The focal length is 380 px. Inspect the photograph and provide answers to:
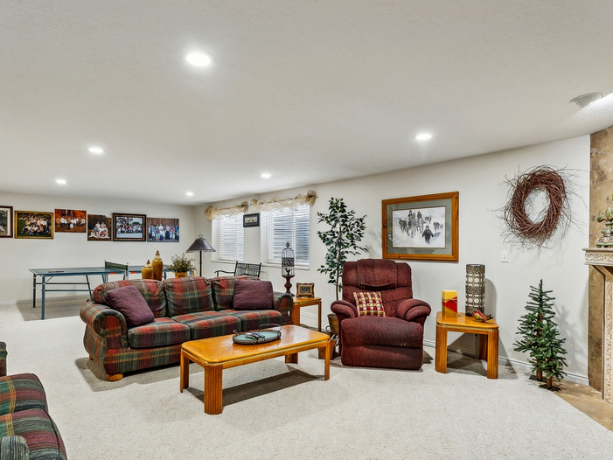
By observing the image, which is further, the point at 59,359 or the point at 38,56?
the point at 59,359

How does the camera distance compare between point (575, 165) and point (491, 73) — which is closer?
point (491, 73)

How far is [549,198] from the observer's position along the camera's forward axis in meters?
3.71

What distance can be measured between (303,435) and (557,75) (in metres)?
2.67

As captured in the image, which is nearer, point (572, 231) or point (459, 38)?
point (459, 38)

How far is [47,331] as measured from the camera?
4.93 metres

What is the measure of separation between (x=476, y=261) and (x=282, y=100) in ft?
9.46

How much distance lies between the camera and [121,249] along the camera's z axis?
329 inches

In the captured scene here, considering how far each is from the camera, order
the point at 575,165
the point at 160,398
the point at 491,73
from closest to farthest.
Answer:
the point at 491,73 < the point at 160,398 < the point at 575,165

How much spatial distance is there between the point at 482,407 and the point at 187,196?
21.3 feet

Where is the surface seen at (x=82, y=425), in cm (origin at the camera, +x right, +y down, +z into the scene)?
(-152, 133, 242)

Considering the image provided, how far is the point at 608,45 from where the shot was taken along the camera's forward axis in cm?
199

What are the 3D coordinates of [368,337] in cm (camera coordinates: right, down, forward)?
(60, 106, 367)

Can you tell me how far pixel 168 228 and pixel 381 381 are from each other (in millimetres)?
7159

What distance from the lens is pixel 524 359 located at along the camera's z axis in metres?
3.88

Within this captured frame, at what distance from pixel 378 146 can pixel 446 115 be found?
0.97 m

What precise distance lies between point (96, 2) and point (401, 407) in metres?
3.06

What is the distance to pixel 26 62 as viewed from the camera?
81.6 inches

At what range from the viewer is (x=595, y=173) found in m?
3.42

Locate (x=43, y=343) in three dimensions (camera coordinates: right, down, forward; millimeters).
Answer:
(-3188, 1378, 4342)

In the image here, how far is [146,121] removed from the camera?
3106 mm

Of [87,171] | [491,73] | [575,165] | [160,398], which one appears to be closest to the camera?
[491,73]

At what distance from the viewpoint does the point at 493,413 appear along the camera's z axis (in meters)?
2.77
